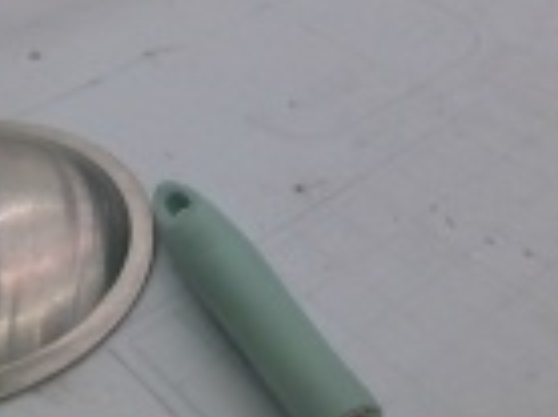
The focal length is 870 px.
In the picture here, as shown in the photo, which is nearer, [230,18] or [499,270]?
[499,270]

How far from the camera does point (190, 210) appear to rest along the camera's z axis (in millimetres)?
305

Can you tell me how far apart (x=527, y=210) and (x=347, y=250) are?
0.252ft

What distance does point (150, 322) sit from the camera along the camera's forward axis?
0.956ft

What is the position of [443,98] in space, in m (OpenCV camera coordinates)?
(0.074, -0.051, 0.403)

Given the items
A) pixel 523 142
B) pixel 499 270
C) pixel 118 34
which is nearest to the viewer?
pixel 499 270

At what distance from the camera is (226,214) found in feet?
1.099

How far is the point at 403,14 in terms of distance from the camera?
459 mm

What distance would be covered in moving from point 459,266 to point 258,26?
18.2cm

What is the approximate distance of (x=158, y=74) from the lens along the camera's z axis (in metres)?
0.406

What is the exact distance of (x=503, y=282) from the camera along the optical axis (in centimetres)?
31.6

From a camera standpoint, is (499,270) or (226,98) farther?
(226,98)

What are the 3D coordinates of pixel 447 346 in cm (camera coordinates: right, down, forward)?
(5.5, 4.5, 29.2)

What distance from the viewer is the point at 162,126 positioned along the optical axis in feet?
1.231

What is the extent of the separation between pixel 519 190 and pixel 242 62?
14.4cm

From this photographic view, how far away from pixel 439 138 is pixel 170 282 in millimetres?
142

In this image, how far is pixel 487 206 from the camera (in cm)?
34.7

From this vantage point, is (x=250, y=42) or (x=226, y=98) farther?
(x=250, y=42)

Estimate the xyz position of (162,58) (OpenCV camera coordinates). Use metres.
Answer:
(-0.057, -0.073, 0.416)

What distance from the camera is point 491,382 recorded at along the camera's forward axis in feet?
0.925

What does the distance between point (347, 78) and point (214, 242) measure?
0.148 m

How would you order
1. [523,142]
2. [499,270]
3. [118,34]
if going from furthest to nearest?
[118,34] > [523,142] > [499,270]

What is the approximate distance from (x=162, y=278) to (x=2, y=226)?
0.063m
